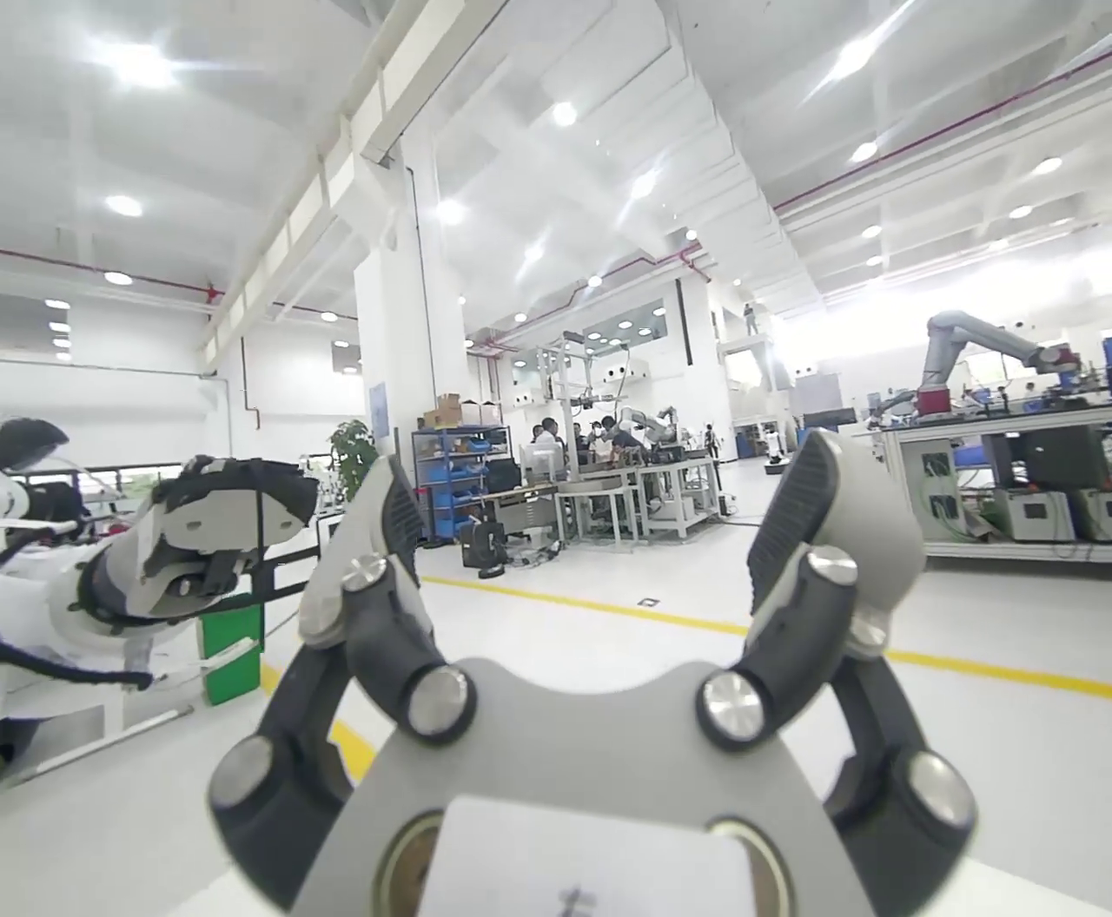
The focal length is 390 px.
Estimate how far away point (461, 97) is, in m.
4.110
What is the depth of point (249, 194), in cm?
475.6
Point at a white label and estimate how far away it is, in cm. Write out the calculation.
Location: (504, 858)
Edges: (433, 856), (747, 856)
Apparent span = 747 - 433 = 314 px
Actual span ≈ 3.4 cm
Depth = focal length * actual span / apparent span = 390 * 3.4 / 314 = 4.2 cm
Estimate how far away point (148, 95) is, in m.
3.547
